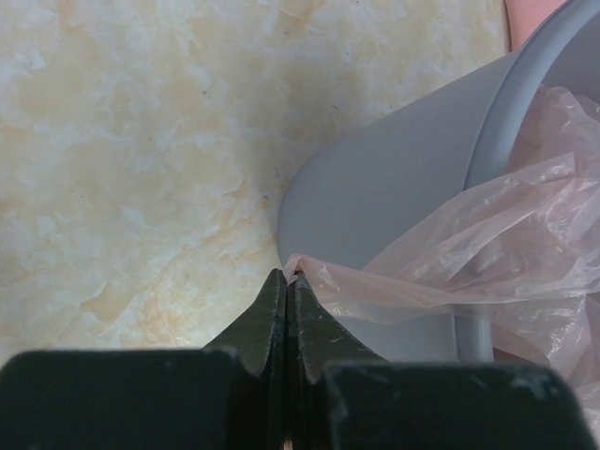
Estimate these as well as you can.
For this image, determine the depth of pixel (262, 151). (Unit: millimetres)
380
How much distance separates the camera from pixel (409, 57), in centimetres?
43.8
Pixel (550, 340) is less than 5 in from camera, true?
No.
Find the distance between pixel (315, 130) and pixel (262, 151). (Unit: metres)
0.059
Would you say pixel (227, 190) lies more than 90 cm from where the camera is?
No.
